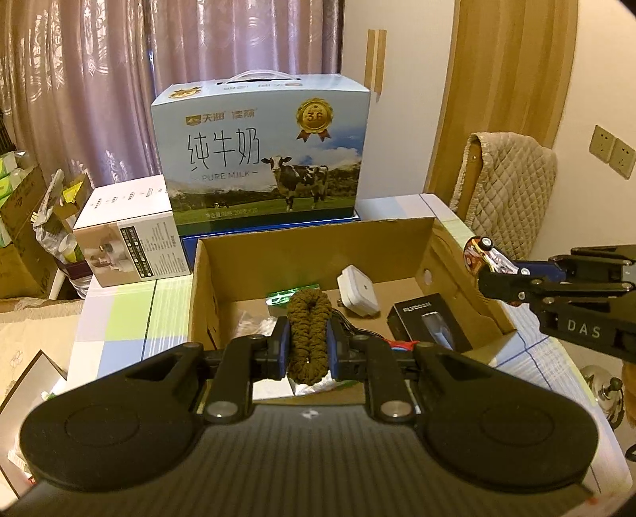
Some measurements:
- Does the camera see the point at column 532, row 284 at a greater distance than the point at column 438, row 234? (yes/no)
- No
- Does the camera see the quilted cover @ column 505, row 191 at a greater distance than the white charger @ column 358, row 292? (yes/no)
- Yes
- Does the camera see the black case @ column 429, row 322 at a greater distance than the point at column 494, row 36? (yes/no)
- No
- Does the camera see the point at column 99, row 451 at a greater distance than the open cardboard box @ column 310, row 243? (yes/no)
- No
- Taking depth into account, what's the distance between the quilted cover @ column 505, row 191 and the blue milk carton @ column 262, row 155 in mm?
- About 653mm
- What depth does the camera see the blue milk carton @ column 262, row 155 at in mm?
- About 356mm
- What's the range from the camera to the white product box @ column 127, row 239 in mm?
- About 388mm
